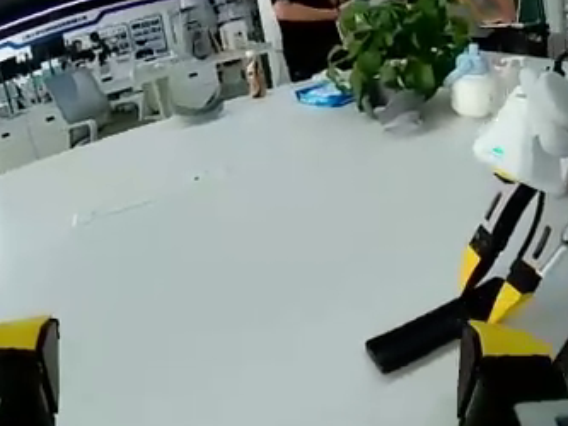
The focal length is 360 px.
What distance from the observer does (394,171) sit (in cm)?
55.8

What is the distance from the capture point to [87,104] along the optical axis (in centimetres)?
217.2

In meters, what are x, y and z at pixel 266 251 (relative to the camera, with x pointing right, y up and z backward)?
(-0.020, -0.046, -0.432)

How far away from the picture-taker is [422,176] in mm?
527

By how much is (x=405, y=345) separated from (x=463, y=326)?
54 millimetres

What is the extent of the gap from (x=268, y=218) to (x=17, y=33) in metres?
5.91

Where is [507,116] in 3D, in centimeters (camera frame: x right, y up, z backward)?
(15.2, 5.9, -20.3)

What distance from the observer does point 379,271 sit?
1.202ft

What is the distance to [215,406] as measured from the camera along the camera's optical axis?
0.26 meters

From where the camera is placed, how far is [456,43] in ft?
2.36

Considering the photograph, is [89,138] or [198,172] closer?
[198,172]

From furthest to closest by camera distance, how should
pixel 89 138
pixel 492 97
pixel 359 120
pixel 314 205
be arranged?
pixel 89 138 > pixel 359 120 > pixel 492 97 > pixel 314 205

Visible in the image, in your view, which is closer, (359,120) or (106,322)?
(106,322)

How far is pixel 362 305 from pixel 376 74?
60.3 centimetres

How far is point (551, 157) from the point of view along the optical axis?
0.602 ft

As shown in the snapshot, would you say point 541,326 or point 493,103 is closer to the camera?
point 541,326

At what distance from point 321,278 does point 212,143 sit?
543 millimetres

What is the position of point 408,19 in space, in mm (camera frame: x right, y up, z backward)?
(278, 407, -666)

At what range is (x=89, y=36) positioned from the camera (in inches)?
173.00

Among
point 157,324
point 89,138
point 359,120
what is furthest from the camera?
point 89,138

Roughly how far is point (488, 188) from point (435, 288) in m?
0.22

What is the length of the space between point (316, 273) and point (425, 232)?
0.464 ft

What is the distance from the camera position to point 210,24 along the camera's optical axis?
11.398 feet
